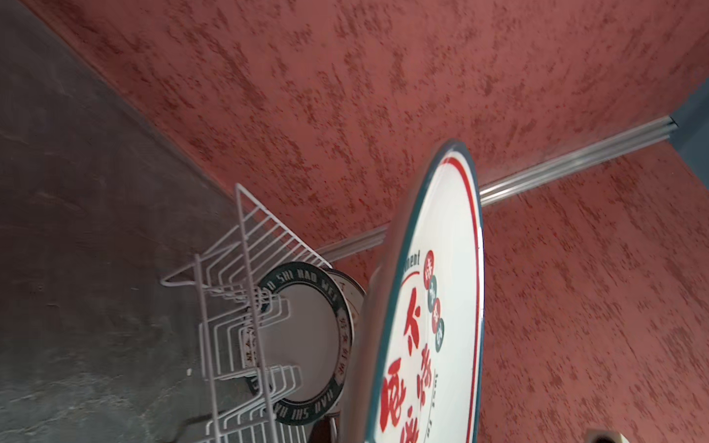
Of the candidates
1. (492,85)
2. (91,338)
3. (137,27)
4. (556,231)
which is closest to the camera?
(91,338)

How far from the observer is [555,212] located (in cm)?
83.2

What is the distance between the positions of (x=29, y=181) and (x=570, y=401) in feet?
2.910

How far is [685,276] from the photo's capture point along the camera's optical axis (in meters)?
0.718

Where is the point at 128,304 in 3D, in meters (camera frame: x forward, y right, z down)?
(0.286, -0.204, 0.070)

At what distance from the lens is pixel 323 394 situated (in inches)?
14.15

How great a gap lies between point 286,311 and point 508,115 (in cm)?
51.8

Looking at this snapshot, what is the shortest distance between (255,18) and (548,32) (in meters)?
0.403

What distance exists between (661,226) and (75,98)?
1.053 meters

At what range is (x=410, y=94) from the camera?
20.76 inches

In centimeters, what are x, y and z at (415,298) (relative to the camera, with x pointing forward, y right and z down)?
(15.5, 2.8, 3.4)

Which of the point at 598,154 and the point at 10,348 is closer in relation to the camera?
the point at 10,348

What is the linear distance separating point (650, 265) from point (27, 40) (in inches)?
41.35

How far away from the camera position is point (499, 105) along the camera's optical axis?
60.6 centimetres

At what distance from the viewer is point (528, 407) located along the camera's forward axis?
0.682 m

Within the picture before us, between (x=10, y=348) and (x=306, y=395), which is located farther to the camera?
(x=306, y=395)

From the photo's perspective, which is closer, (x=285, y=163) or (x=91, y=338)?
(x=91, y=338)

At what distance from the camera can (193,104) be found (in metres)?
0.444

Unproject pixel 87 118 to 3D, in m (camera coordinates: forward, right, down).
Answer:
(0.317, -0.258, -0.092)

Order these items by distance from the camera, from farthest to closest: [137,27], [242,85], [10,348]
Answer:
[242,85]
[137,27]
[10,348]

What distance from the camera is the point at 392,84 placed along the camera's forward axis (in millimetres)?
501

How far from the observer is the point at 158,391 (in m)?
0.284

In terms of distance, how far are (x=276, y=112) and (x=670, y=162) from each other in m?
0.909
